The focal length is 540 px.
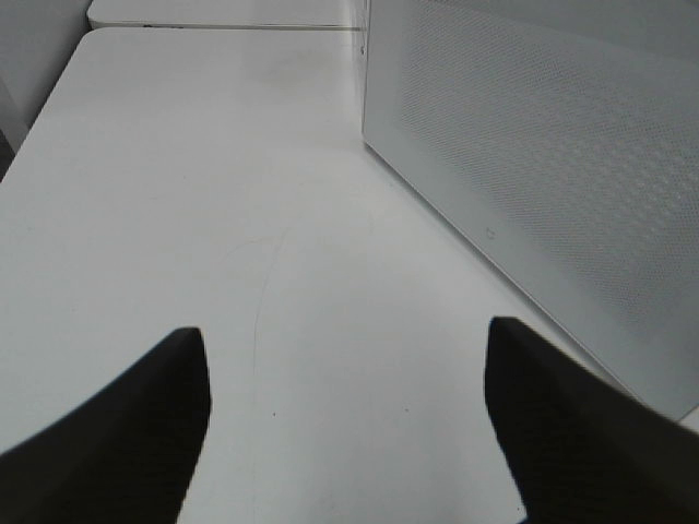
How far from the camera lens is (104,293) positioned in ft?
1.42

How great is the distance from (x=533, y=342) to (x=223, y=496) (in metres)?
0.29

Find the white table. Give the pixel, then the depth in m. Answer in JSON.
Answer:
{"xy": [218, 165], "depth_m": 0.530}

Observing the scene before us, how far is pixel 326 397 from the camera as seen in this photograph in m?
0.38

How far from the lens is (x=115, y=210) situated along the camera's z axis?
0.49m

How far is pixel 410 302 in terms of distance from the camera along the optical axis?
1.409 feet

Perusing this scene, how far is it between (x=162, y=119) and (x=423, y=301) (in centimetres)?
34.4

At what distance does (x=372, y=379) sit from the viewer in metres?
0.39

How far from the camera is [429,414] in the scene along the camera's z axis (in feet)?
1.22

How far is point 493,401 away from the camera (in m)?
0.12

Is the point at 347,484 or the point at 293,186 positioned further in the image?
the point at 293,186

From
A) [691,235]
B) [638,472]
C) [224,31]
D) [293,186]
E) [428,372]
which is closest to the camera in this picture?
[638,472]

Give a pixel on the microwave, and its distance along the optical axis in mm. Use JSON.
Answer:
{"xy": [546, 165], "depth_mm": 351}

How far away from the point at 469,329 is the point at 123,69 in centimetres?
49.5

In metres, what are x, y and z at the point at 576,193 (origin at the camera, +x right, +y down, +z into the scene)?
(0.143, -0.028, 0.340)

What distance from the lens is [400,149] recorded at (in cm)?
49.1

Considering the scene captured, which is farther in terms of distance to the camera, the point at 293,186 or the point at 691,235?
the point at 293,186

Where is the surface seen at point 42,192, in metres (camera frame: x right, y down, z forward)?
(-0.282, -0.042, 0.503)

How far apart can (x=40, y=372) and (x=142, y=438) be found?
1.179ft
